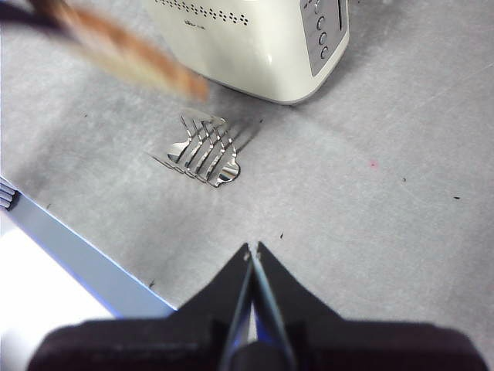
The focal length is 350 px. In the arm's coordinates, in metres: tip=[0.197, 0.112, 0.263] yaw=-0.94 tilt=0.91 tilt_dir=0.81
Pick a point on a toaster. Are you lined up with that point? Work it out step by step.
Toaster: at (273, 50)
Going straight down, the gripper lands at: (308, 342)
Error right in the image ≈ -0.009 m
Error up in the image ≈ 0.268 m
Image right, in the arm's axes = (cos(yaw), sin(yaw)) = (cos(-0.94), sin(-0.94)) = (0.590, -0.808)
Image up, in the arm's axes = (-sin(yaw), cos(yaw)) = (0.808, 0.590)
Move = error right × image right + error up × image up = -0.009 × (0.590, -0.808) + 0.268 × (0.808, 0.590) = (0.211, 0.165) m
Goal = tip + move = (0.197, 0.112) + (0.211, 0.165) = (0.408, 0.277) m
Length of the move = √(0.211² + 0.165²) = 0.268 m
Lined up (within 0.02 m)? 0.268 ≥ 0.02, so no
